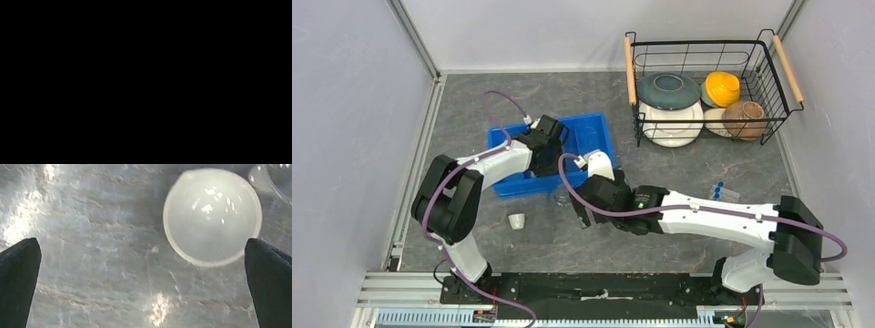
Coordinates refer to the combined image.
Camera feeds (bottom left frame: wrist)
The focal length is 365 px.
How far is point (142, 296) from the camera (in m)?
0.269
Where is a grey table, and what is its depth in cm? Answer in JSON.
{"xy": [84, 281], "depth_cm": 26.8}
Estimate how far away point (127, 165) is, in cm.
26.2
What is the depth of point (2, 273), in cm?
11.2
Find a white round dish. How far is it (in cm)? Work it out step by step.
Position in the image: (212, 218)
Edge pixels: (163, 218), (261, 218)
Span in the image = 261 - 163 = 98 px
Physical span: about 6.5 cm
Depth = focal length * physical span / span in the image = 365 * 6.5 / 98 = 24.2 cm
